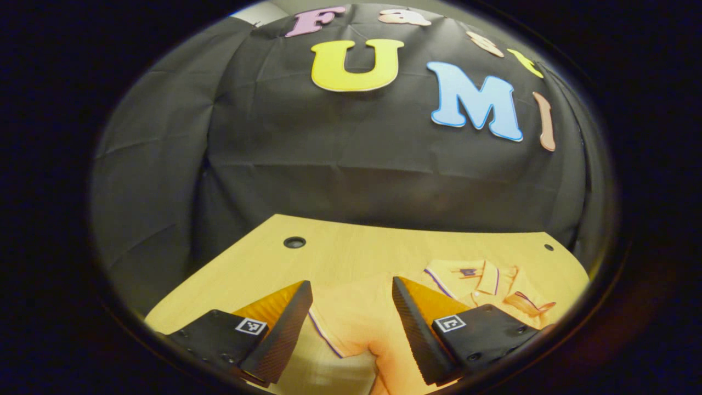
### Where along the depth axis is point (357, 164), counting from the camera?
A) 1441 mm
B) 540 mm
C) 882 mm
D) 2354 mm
B

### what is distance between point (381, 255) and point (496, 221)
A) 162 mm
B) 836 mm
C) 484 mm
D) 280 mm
C

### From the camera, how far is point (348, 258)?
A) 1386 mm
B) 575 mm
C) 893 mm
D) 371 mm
D

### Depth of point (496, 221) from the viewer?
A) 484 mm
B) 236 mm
A

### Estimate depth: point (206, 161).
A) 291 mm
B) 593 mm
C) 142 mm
B

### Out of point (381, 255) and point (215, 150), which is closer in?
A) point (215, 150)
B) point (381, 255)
B

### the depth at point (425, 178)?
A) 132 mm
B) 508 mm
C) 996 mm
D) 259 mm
B

